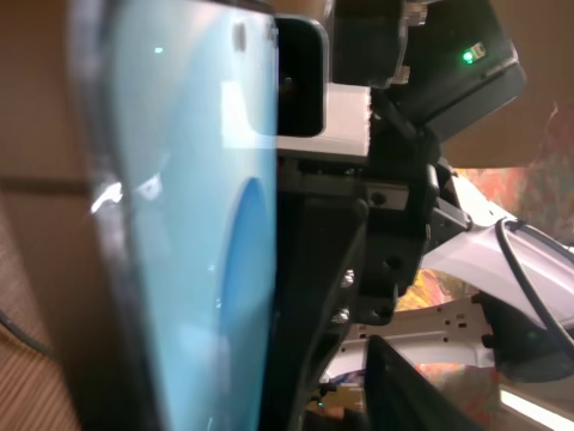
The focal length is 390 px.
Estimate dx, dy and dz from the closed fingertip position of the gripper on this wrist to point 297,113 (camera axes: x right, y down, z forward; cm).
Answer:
(0.2, -6.2, 1.2)

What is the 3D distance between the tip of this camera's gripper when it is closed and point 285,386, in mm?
11

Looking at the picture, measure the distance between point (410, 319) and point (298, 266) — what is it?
34.3 cm

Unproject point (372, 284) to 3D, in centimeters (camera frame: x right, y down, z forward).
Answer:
(3.5, 2.8, 15.7)

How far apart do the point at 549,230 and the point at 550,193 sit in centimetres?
31.4

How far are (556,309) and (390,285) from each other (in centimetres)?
23.3

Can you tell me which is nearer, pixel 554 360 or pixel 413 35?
pixel 413 35

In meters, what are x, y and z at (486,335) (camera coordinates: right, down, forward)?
(0.195, 0.117, 0.373)

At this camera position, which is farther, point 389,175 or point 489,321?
point 489,321

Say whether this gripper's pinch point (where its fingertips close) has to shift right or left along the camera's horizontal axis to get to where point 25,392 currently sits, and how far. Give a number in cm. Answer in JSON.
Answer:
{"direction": "left", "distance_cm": 15.3}

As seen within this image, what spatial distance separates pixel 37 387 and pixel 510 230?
324 mm

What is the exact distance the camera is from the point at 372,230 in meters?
0.15

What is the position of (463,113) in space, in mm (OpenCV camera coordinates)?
(86, -50, 187)

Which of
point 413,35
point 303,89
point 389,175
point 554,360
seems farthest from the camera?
point 554,360

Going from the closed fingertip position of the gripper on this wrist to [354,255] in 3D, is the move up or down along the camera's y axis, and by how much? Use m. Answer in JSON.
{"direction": "up", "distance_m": 0.022}

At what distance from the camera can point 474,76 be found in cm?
16.9

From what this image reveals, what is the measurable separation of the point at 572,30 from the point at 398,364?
0.90 metres

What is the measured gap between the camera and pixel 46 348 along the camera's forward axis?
0.787 ft

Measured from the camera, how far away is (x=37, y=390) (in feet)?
0.77

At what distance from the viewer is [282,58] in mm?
94

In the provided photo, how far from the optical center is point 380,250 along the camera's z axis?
15.5 centimetres

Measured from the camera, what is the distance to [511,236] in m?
0.27

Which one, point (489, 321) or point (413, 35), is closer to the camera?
point (413, 35)

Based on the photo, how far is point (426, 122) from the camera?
190 mm

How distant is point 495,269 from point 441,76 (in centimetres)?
16.9

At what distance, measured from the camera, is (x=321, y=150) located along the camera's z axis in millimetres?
132

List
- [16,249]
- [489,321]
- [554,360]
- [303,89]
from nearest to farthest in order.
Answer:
[303,89], [16,249], [554,360], [489,321]
